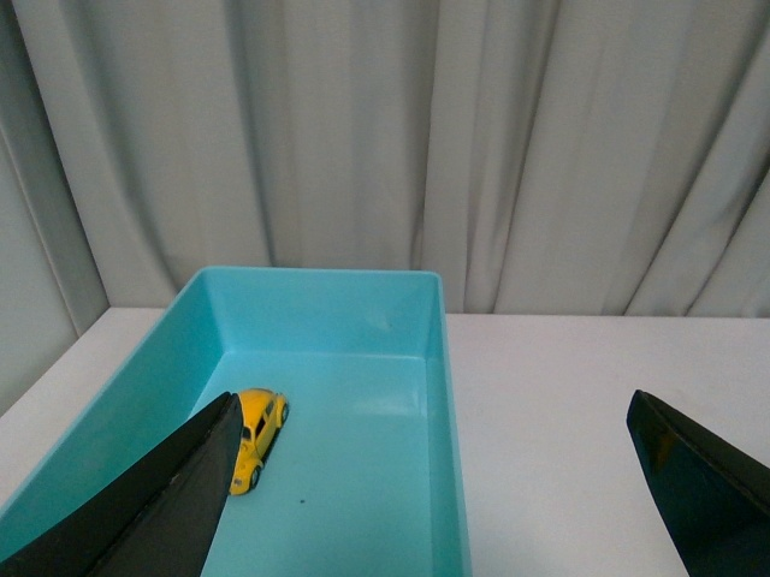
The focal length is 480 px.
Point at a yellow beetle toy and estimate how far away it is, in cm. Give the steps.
Pixel: (258, 435)
Opposite edges: (255, 485), (264, 389)
Size in the image = sqrt((264 - 255)^2 + (485 - 389)^2) = 96 px
Physical size: about 7.3 cm
Distance from the camera = focal length * physical size / size in the image = 480 * 7.3 / 96 = 36.5 cm
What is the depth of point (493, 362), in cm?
51.4
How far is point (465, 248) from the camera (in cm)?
50.3
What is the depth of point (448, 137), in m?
0.436
